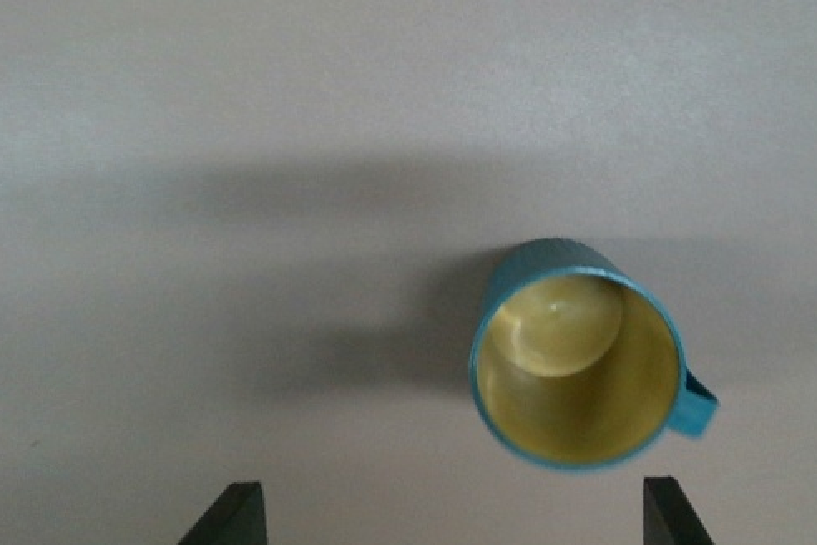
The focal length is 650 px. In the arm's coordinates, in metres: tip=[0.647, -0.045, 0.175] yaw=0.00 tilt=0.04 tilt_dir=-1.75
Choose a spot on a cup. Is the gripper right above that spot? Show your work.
Cup: at (582, 376)
Where the gripper would land: (477, 313)
Offset right in the picture ≈ 0.054 m
Offset up in the picture ≈ -0.033 m
Picture right, in the arm's axes = (cos(yaw), sin(yaw)) = (cos(0.00), sin(0.00)) = (1.000, 0.000)
Picture up, in the arm's axes = (-sin(yaw), cos(yaw)) = (0.000, 1.000)
Move = offset right × picture right + offset up × picture up = 0.054 × (1.000, 0.000) + (-0.033) × (0.000, 1.000) = (0.054, -0.033) m
New position = tip + move = (0.647, -0.045) + (0.054, -0.033) = (0.701, -0.078) m
Distance to move = √(0.054² + (-0.033)²) = 0.063 m
Lined up (within 0.02 m)? 0.063 ≥ 0.02, so no
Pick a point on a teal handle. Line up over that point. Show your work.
Teal handle: at (696, 404)
Where the gripper would land: (477, 313)
Offset right in the picture ≈ 0.097 m
Offset up in the picture ≈ -0.026 m
Picture right, in the arm's axes = (cos(yaw), sin(yaw)) = (cos(0.00), sin(0.00)) = (1.000, 0.000)
Picture up, in the arm's axes = (-sin(yaw), cos(yaw)) = (0.000, 1.000)
Move = offset right × picture right + offset up × picture up = 0.097 × (1.000, 0.000) + (-0.026) × (0.000, 1.000) = (0.097, -0.026) m
New position = tip + move = (0.647, -0.045) + (0.097, -0.026) = (0.744, -0.071) m
Distance to move = √(0.097² + (-0.026)²) = 0.100 m
Lined up before the move (within 0.02 m)? 0.100 ≥ 0.02, so no
